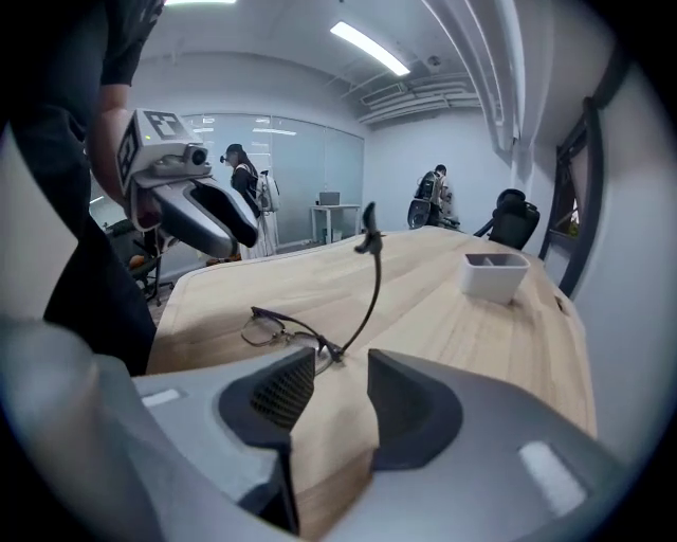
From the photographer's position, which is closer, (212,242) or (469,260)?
(212,242)

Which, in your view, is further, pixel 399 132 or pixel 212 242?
pixel 399 132

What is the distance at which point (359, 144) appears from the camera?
326.8 cm

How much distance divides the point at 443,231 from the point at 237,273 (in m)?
1.129

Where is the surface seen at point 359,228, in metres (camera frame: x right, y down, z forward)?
(0.454, -0.974, 3.699)

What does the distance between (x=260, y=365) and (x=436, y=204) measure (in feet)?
9.611

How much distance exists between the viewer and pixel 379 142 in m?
3.250

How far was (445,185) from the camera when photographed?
253.1cm

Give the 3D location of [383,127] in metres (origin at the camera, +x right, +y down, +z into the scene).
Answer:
(1.055, -3.438, 3.047)

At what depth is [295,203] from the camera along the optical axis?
2.957m

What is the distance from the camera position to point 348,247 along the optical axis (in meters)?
0.532

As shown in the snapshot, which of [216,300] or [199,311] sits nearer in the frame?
[199,311]

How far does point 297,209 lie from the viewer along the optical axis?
9.926 ft

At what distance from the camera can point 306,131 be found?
248.9 centimetres

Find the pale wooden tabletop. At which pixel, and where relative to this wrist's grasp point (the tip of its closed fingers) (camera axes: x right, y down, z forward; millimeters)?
(465, 317), offset (210, 24, 105)

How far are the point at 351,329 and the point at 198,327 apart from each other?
227 mm

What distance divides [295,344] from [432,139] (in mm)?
3999

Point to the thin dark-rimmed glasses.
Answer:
[274, 326]

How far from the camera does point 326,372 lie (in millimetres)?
146
